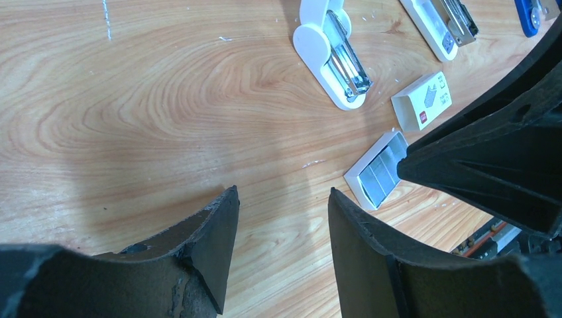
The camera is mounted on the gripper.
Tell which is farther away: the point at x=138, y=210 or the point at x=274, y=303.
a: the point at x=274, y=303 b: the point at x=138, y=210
a: the point at x=274, y=303
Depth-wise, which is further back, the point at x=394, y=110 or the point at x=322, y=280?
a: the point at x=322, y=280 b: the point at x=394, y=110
b: the point at x=394, y=110
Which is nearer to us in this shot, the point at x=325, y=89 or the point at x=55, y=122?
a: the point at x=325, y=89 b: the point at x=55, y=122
b: the point at x=55, y=122
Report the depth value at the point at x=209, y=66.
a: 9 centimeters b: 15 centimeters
b: 15 centimeters
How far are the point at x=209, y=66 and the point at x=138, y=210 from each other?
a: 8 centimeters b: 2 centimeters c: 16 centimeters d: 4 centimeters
a: 8 centimeters
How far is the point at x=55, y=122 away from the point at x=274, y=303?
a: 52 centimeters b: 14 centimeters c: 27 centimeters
b: 14 centimeters
